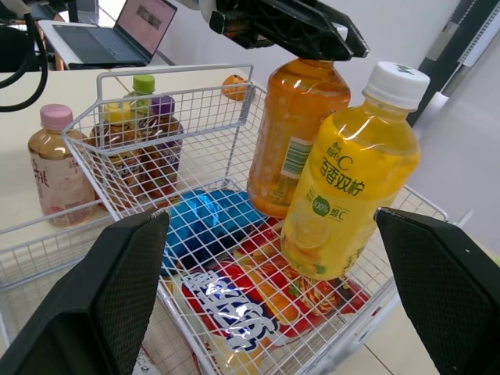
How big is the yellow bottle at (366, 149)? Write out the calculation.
Real size: about 16.8 cm
Opposite edges: (292, 265), (417, 71)
Size in the image = sqrt((417 - 292)^2 + (265 - 71)^2) = 231 px
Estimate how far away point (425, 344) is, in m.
0.077
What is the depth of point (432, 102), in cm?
73.3
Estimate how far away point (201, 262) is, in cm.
33.8
